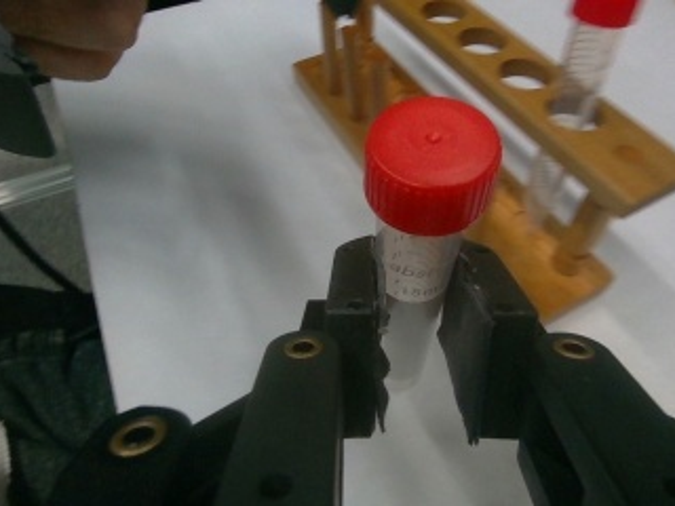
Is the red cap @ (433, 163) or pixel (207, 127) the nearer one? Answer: the red cap @ (433, 163)
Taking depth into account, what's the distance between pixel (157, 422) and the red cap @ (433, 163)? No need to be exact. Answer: 5 cm
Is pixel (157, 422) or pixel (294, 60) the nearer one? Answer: pixel (157, 422)
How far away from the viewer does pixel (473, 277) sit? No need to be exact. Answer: 8 cm
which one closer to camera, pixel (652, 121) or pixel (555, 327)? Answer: pixel (555, 327)
